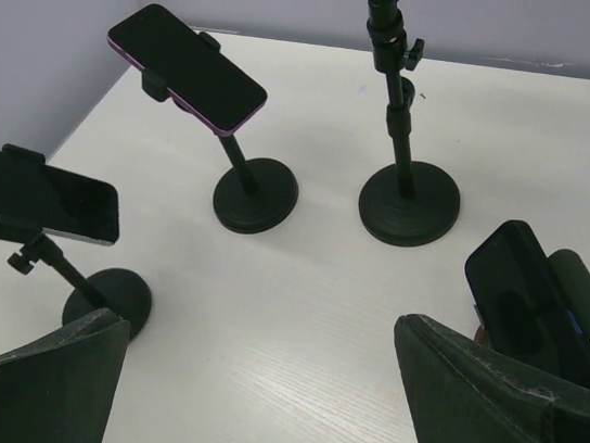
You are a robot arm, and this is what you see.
### If the camera pans steadily, which direction, left or right, keeps the black base plate @ 407,222 in view the longest?
Right.

### Suppose a camera move to centre the dark phone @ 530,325 is too large. Which side of centre will the dark phone end up on, left or right?
Left.

